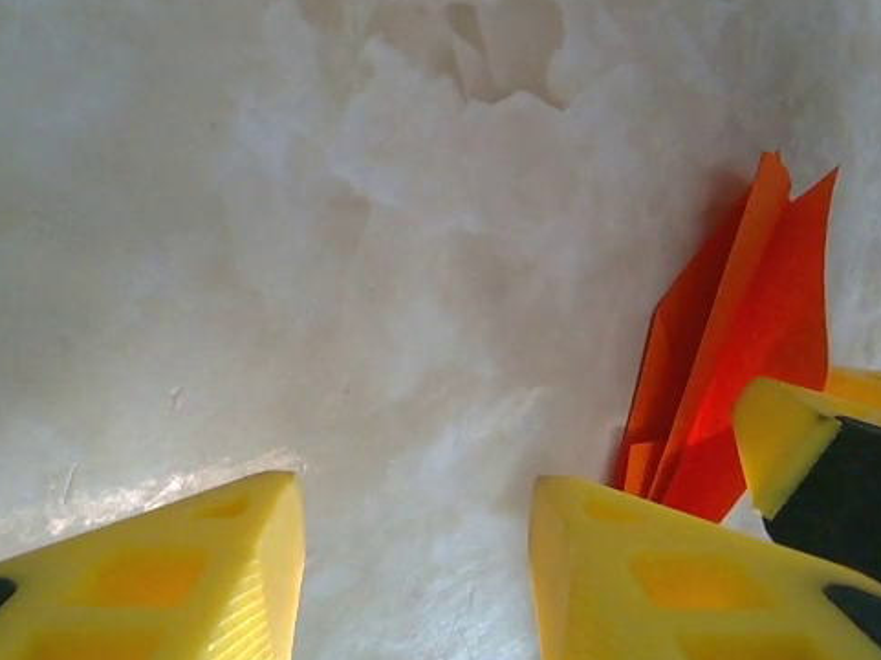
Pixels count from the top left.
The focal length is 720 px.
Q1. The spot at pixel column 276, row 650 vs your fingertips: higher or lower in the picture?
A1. lower

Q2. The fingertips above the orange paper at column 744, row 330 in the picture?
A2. no

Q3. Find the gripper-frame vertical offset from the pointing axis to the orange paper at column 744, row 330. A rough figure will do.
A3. down: 6 cm

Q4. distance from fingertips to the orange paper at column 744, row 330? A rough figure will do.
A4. 19 cm

